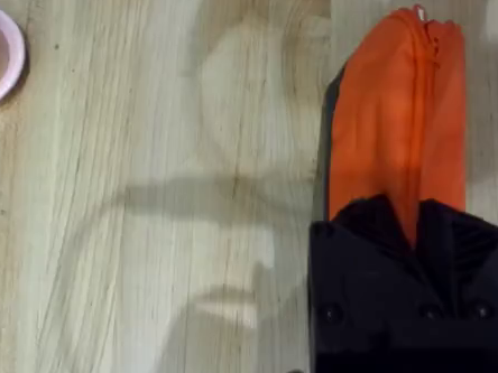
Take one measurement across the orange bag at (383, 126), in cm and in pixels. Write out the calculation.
Actual span ≈ 6.9 cm
Edge pixels: (331, 126), (464, 126)
Span in the image = 464 - 331 = 133 px
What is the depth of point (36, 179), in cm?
27.0
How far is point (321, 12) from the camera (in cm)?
29.9
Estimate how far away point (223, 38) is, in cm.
29.2
